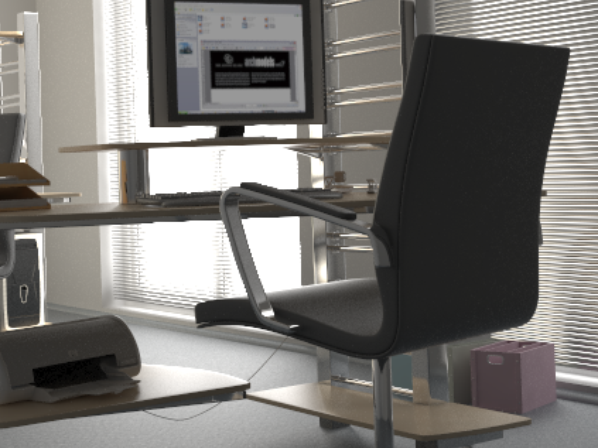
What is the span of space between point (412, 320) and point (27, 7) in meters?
5.93

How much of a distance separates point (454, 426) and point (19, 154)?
6.99ft

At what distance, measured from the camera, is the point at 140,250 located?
22.7 ft

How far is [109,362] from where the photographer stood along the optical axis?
327 cm

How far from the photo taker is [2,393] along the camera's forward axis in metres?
2.96

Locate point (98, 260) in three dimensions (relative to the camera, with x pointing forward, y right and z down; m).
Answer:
(7.21, -1.14, 0.20)

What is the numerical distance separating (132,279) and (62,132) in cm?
111

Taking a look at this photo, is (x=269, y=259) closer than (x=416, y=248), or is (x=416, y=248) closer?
(x=416, y=248)

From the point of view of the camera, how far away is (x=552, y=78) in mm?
2535

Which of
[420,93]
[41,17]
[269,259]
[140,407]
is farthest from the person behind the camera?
[41,17]

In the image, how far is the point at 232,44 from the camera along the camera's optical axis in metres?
3.46

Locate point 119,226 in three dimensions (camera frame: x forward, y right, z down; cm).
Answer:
(713, -101, 1)

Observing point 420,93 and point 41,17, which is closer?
point 420,93

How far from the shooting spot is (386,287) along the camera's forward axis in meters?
2.32

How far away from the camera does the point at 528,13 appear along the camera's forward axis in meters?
4.38

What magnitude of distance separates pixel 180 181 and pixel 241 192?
432 centimetres

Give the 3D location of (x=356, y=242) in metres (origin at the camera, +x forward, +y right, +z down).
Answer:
(5.18, 0.24, 0.07)

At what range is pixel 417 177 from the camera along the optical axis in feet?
7.52

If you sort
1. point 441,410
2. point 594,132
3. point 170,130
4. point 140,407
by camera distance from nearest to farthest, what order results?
1. point 140,407
2. point 441,410
3. point 594,132
4. point 170,130

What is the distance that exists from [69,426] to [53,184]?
372 cm

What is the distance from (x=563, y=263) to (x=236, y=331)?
82.7 inches

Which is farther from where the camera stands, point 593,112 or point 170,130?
point 170,130

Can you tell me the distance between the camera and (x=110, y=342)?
3225mm
